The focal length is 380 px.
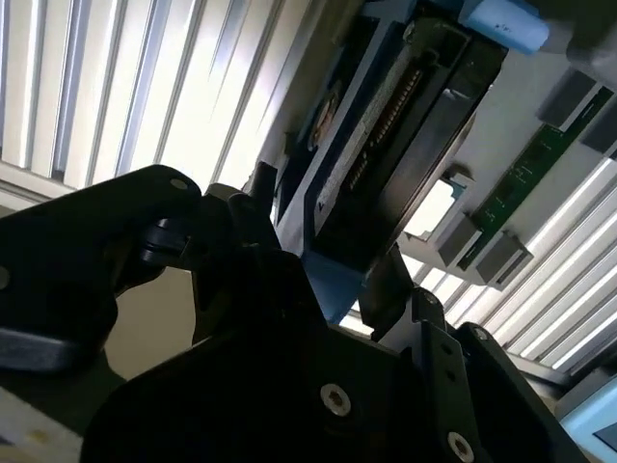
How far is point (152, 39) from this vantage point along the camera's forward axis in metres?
0.220

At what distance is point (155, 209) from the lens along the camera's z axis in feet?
0.291

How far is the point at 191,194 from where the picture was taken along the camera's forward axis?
100 mm

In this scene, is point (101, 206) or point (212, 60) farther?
point (212, 60)

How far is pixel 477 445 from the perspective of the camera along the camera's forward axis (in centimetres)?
6.7

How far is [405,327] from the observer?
0.104 meters

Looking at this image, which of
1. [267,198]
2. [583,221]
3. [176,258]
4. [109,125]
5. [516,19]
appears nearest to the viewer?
[516,19]

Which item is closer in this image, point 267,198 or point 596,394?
point 267,198

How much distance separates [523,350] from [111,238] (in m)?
0.385

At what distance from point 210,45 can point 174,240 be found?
0.563 ft

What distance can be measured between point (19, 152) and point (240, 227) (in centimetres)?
24.0

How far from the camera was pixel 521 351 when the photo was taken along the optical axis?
1.165 feet

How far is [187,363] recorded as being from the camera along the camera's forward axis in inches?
2.54

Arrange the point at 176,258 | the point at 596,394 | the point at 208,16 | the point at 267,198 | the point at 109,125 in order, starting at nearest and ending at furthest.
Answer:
1. the point at 176,258
2. the point at 267,198
3. the point at 208,16
4. the point at 109,125
5. the point at 596,394

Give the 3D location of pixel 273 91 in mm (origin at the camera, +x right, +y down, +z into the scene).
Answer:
(-22, -89, 235)

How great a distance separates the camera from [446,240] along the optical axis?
0.911ft

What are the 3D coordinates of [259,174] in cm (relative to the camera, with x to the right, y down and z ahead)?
(-1.8, -2.2, 13.7)

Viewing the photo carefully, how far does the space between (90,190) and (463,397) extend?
0.300ft

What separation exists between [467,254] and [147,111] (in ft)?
0.767

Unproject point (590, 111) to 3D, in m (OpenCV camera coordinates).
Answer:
(0.159, -0.070, 0.213)

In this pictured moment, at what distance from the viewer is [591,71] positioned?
10.3 cm

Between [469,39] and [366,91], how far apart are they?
0.132ft

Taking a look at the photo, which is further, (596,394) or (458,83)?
(596,394)
